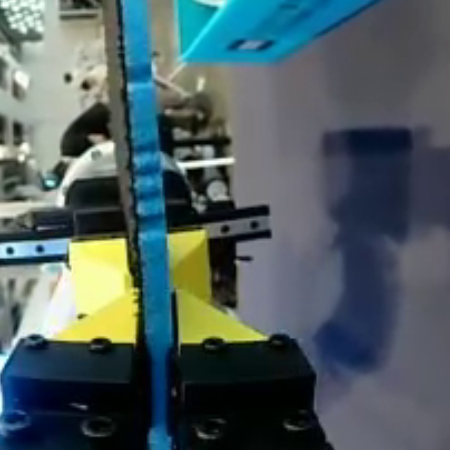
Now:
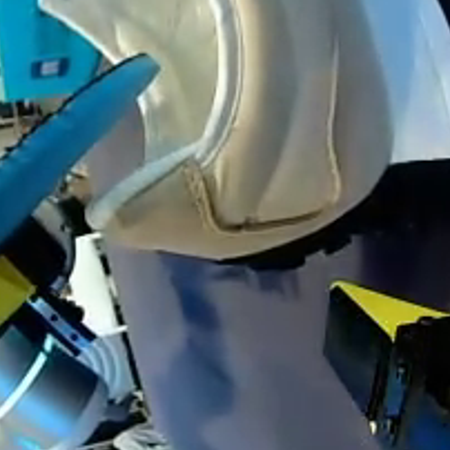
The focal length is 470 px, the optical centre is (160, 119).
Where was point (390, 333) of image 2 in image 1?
on the gripper
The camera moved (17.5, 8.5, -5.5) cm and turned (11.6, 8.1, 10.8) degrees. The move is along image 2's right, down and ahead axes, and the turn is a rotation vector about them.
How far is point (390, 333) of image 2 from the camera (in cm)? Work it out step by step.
In image 1: it moves with the camera, so can't triangulate
Depth ~ 7.1 cm
